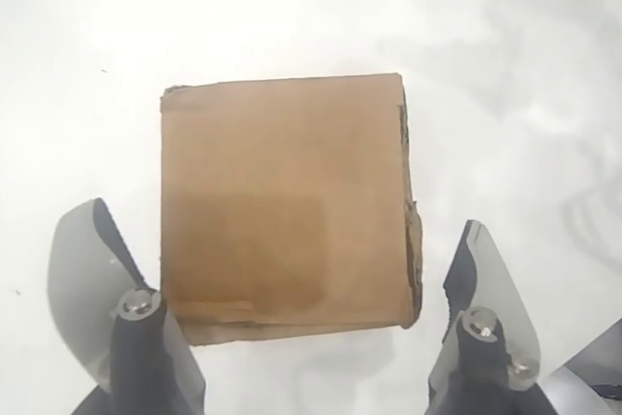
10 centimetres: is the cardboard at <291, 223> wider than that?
no
